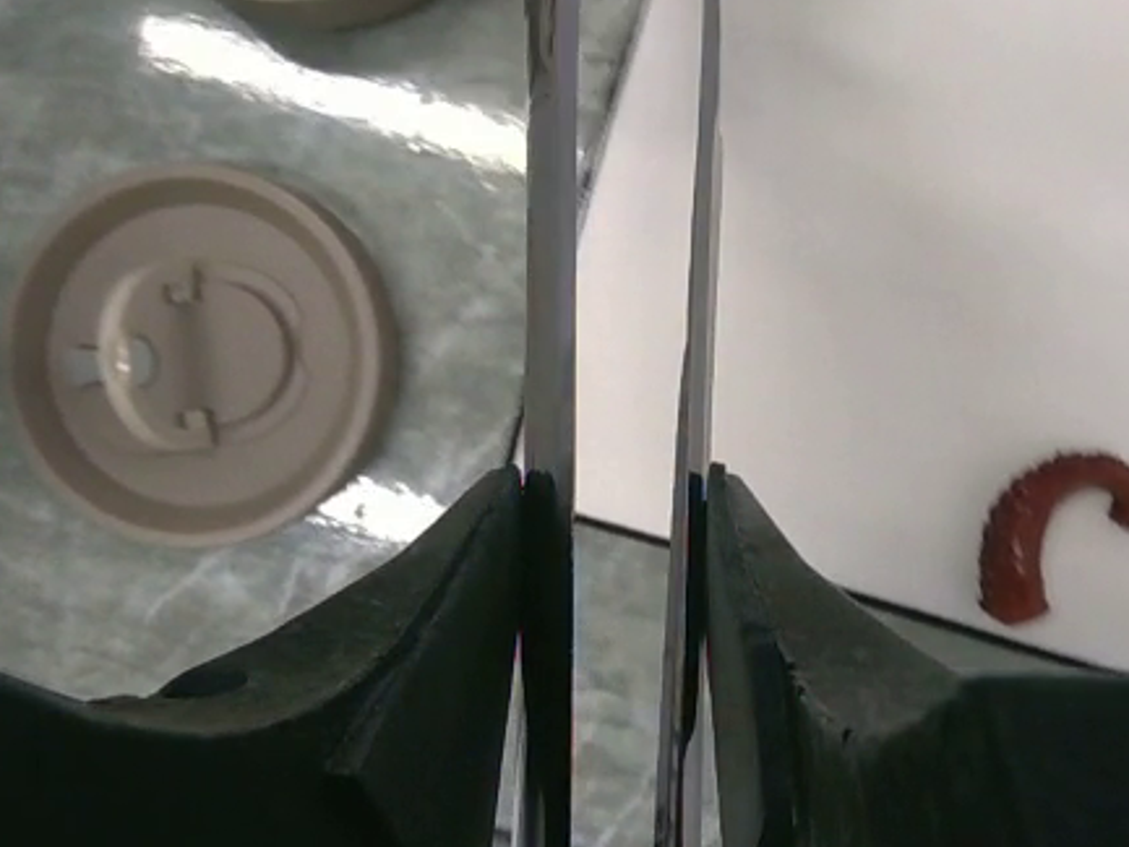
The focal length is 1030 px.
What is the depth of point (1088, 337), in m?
0.306
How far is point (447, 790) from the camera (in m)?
0.085
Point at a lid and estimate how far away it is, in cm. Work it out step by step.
Pixel: (202, 337)
Opposite edges: (40, 243), (352, 465)
Apparent size = √((352 − 40)² + (465 − 243)²) = 383 px
Actual size ≈ 11.3 cm
Distance = focal length × actual size ÷ apparent size = 1030 × 11.3 ÷ 383 = 30.4 cm
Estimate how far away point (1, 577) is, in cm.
32.1
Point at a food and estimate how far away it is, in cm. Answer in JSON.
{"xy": [1012, 538], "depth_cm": 29.3}
